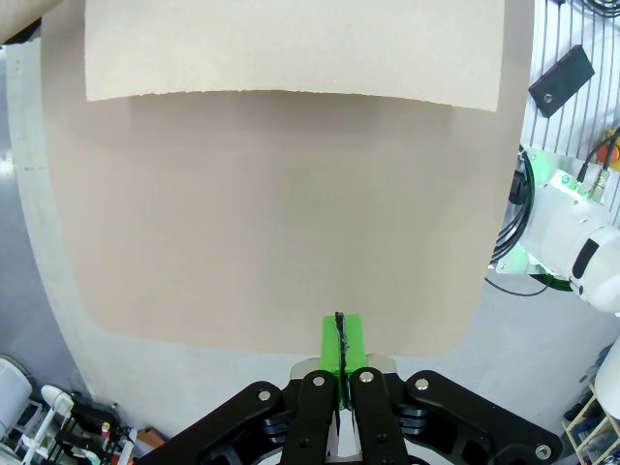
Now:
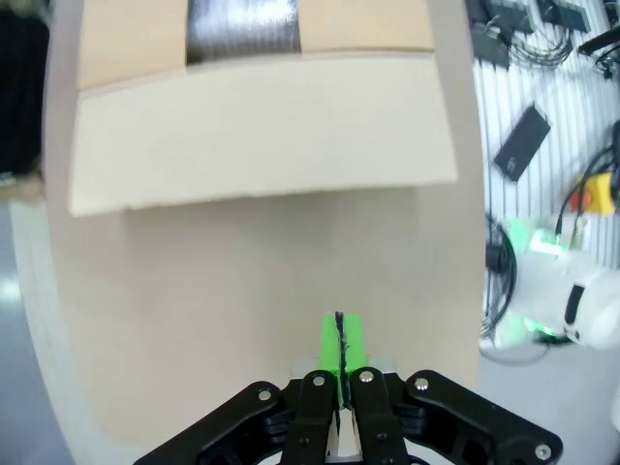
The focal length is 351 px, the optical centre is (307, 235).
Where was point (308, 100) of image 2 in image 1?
out of view
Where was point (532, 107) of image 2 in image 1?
[580, 47]
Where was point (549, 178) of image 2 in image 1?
[581, 122]
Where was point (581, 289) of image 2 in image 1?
[596, 245]
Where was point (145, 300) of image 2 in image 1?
[147, 185]
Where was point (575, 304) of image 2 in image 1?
[587, 259]
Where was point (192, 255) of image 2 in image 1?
[202, 138]
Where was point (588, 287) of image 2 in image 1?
[603, 246]
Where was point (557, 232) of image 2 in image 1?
[579, 178]
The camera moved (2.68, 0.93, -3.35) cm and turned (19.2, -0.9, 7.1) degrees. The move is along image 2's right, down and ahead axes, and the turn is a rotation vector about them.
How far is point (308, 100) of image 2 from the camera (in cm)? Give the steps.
Match in image 1: out of view, so can't triangulate
Estimated depth ≈ 27.8 cm
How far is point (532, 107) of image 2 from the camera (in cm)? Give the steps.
Match in image 1: (580, 47)
Lens distortion: too large to triangulate
Estimated depth ≈ 52.5 cm
